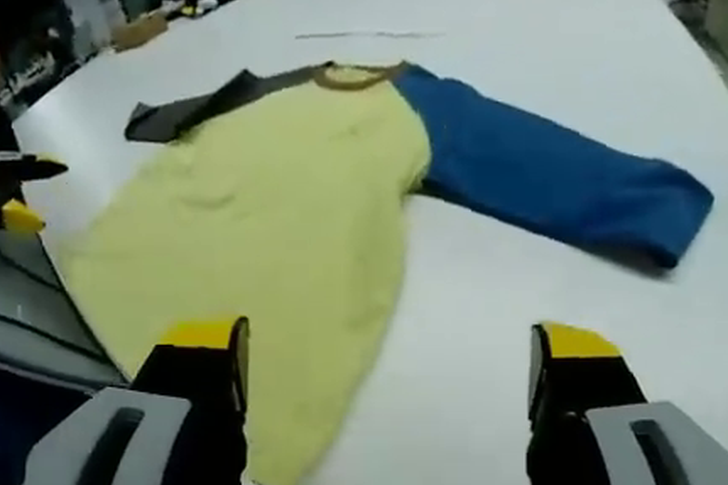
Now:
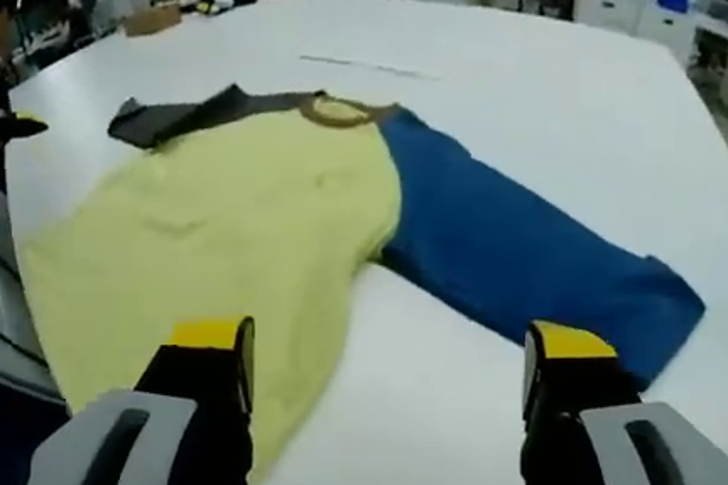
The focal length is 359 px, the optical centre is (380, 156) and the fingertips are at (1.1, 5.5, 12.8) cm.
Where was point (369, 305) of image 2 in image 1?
[420, 229]
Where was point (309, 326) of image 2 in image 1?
[369, 257]
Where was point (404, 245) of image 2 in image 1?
[440, 176]
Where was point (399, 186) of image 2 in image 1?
[424, 129]
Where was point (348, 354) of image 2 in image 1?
[410, 276]
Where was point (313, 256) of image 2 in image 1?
[355, 200]
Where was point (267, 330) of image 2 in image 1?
[324, 273]
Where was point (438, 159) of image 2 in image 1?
[454, 102]
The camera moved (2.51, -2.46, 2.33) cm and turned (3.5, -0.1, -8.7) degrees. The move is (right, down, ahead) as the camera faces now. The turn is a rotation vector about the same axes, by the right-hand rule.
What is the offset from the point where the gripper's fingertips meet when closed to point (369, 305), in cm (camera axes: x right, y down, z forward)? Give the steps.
Same point in image 1: (420, 229)
Lens distortion: too large to triangulate
Depth ≈ 21.1 cm
Right of the camera ≈ -0.7 cm
Down from the camera ≈ 9.3 cm
Offset = (right, down, depth) - fingertips = (-0.7, 9.3, 21.1) - (1.1, 5.5, 12.8) = (-1.8, 3.8, 8.3) cm
Is that point where the fingertips would close? no
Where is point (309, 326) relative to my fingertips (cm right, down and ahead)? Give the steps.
Same point in image 1: (369, 257)
Lens distortion: too large to triangulate
Depth ≈ 19.1 cm
Right of the camera ≈ -4.2 cm
Down from the camera ≈ 10.0 cm
Offset = (right, down, depth) - fingertips = (-4.2, 10.0, 19.1) - (1.1, 5.5, 12.8) = (-5.3, 4.5, 6.3) cm
Is that point where the fingertips would close? no
